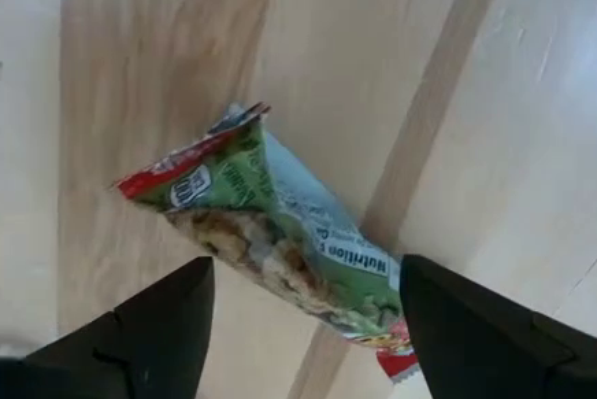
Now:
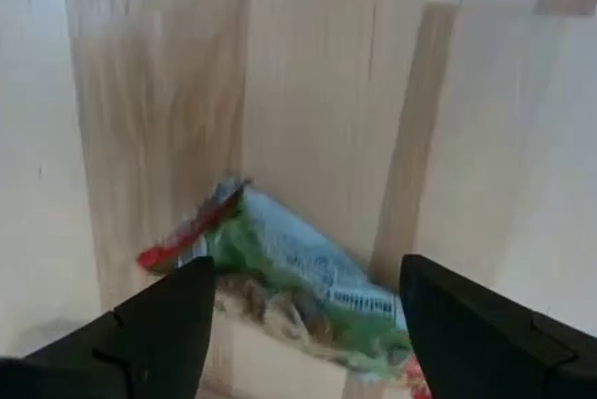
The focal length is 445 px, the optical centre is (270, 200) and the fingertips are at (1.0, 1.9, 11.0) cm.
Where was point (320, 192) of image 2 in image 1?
[329, 135]
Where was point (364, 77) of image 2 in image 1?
[402, 10]
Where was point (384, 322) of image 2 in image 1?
[377, 281]
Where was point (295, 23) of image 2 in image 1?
out of view
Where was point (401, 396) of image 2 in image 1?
[366, 354]
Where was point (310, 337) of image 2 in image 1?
[308, 292]
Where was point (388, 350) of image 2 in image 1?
[379, 310]
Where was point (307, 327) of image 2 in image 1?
[307, 280]
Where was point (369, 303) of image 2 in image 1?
[363, 261]
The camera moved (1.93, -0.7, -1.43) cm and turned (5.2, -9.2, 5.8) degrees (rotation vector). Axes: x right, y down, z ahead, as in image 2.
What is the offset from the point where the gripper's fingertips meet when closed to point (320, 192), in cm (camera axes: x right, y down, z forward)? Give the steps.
In image 1: (329, 135)
Lens distortion: small
Corrected for the turn = (329, 135) rotated by (-5.2, 9.2, -5.8) degrees = (398, 165)
Disparity in x = 398 − 320 = 78 px
Pixels from centre = 398 − 270 = 128 px
Depth = (focal length × move right − pixels from centre × move ahead) / disparity = (445 × 1.93 − 128 × (-1.43)) / 78 = (858.85 − (-183.04)) / 78 = 1041.89 / 78 = 13.4 cm
Right of the camera = (x − centre x) × depth / focal length = (320 − 270) × 13.4 / 445 = 1.5 cm
Down from the camera = (y − centre y) × depth / focal length = (192 − 200) × 13.4 / 445 = -0.2 cm
Offset = (right, down, depth) − fingertips = (1.5, -0.2, 13.4) − (1.0, 1.9, 11.0) = (0.5, -2.1, 2.4) cm
Is that point where the fingertips would close? no
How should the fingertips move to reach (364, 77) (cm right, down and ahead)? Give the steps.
In image 1: (402, 10)
Lens distortion: small
Corrected for the turn = (402, 10) rotated by (-5.2, 9.2, -5.8) degrees = (459, 30)
Disparity in x = 459 − 364 = 95 px
Pixels from centre = 459 − 270 = 189 px
Depth = (focal length × move right − pixels from centre × move ahead) / disparity = (445 × 1.93 − 189 × (-1.43)) / 95 = (858.85 − (-270.27)) / 95 = 1129.12 / 95 = 11.9 cm
Right of the camera = (x − centre x) × depth / focal length = (364 − 270) × 11.9 / 445 = 2.5 cm
Down from the camera = (y − centre y) × depth / focal length = (77 − 200) × 11.9 / 445 = -3.3 cm
Offset = (right, down, depth) − fingertips = (2.5, -3.3, 11.9) − (1.0, 1.9, 11.0) = (1.5, -5.2, 0.9) cm
Is that point where the fingertips would close? no
